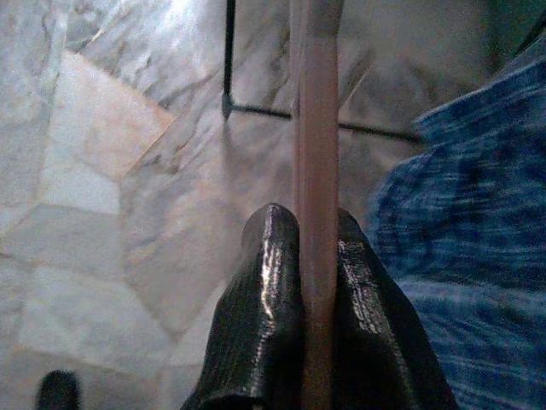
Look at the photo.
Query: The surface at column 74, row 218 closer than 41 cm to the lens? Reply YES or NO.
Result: NO
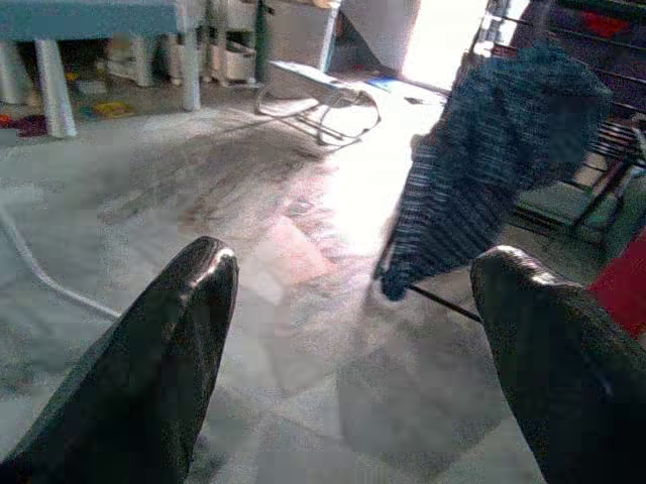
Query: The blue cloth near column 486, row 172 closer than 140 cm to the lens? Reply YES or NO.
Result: YES
